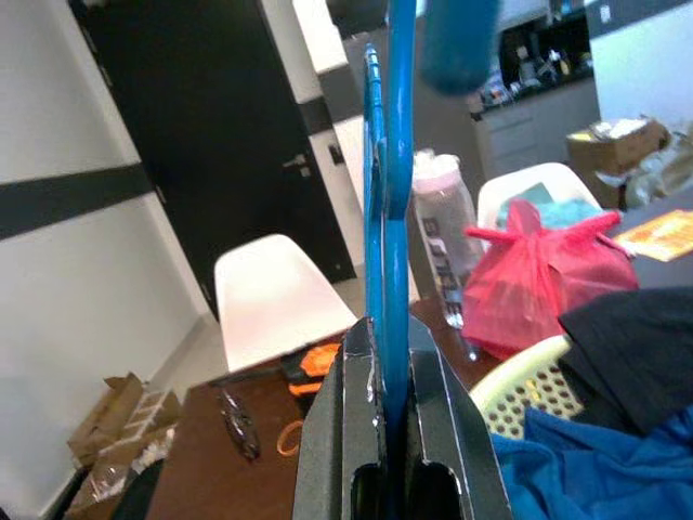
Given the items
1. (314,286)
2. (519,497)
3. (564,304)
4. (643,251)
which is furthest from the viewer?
(314,286)

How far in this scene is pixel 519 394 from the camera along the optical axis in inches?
12.22

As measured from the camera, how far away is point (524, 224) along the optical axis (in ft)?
1.726

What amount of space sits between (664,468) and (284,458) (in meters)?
0.337

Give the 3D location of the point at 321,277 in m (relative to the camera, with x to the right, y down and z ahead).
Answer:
(-0.068, 0.051, 1.144)

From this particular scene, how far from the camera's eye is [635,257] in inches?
24.10

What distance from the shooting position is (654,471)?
253mm

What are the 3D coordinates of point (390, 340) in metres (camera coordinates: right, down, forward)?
(0.008, 0.015, 0.079)

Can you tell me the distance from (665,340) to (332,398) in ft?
0.968

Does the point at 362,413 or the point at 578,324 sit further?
the point at 578,324

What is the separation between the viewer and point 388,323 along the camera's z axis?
0.080 metres

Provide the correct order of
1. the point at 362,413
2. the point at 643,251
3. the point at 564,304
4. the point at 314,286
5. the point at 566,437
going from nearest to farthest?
the point at 362,413, the point at 566,437, the point at 564,304, the point at 643,251, the point at 314,286

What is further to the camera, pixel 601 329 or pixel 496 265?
pixel 496 265

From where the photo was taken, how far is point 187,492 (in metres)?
0.462

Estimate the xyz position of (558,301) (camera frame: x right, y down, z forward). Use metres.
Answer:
(0.219, 0.045, 0.451)

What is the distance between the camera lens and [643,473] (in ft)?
0.836

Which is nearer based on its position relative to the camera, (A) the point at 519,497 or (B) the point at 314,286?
(A) the point at 519,497

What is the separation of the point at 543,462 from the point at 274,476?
306 millimetres

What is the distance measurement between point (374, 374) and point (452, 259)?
492 mm

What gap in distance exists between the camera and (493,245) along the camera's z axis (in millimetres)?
528

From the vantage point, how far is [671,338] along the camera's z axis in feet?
0.919

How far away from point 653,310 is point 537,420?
0.110 m

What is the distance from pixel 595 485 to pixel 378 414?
0.873ft
